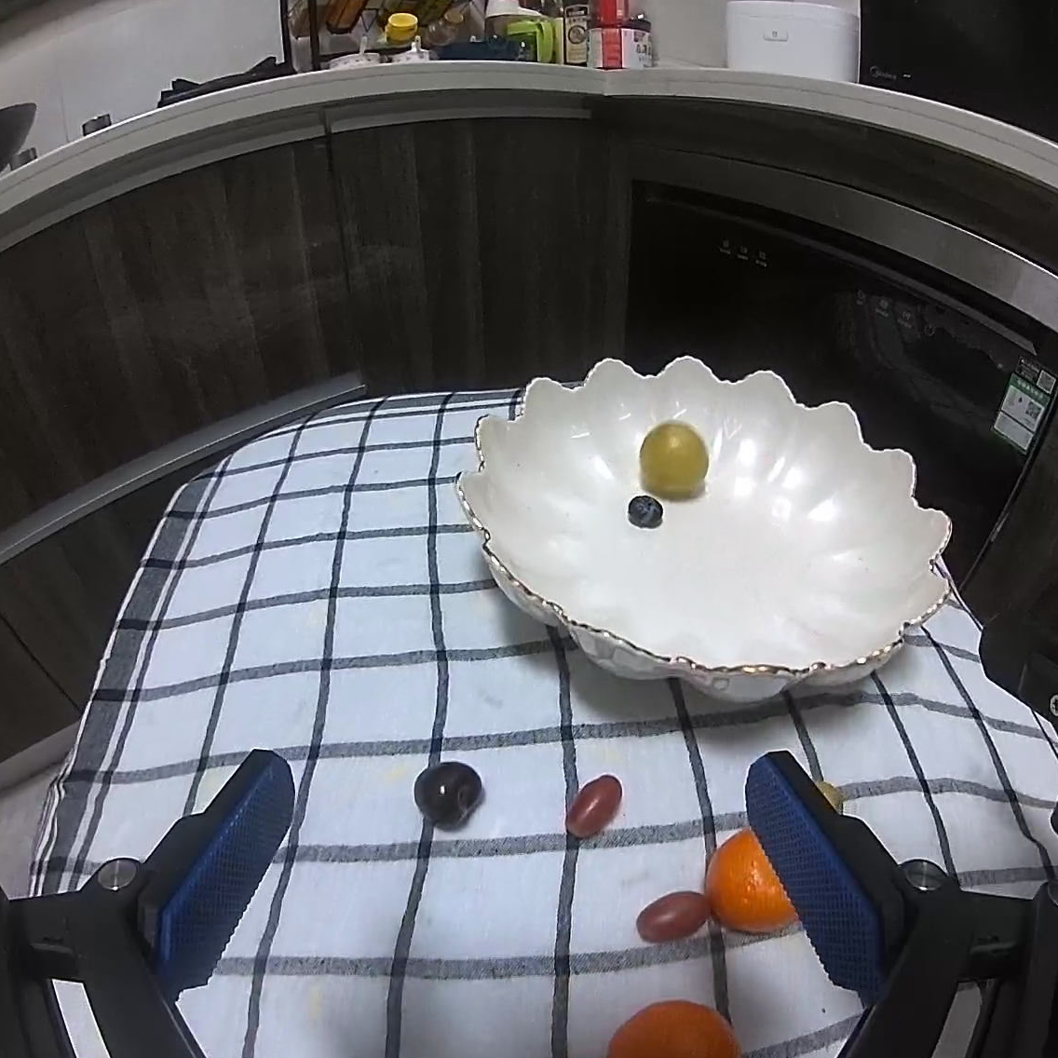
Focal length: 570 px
Query: If depth keying removed only the more distant of the yellow-green fruit at [673, 455] and the blueberry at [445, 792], would the blueberry disappear from the picture?
Result: no
Query: Does the part of the white scalloped bowl at [797, 569] fall inside the left half of the frame?
Result: no
Query: Going left to right through the image, is the yellow-green fruit at [673, 455] the first of the blueberry and the yellow-green fruit at [673, 455] you would count?
Result: no
Query: Is it false that the white scalloped bowl at [797, 569] sits left of the photo's centre?
Result: yes
Query: In the camera's image, would moving the yellow-green fruit at [673, 455] straight to the left head it toward the blueberry?
Result: yes
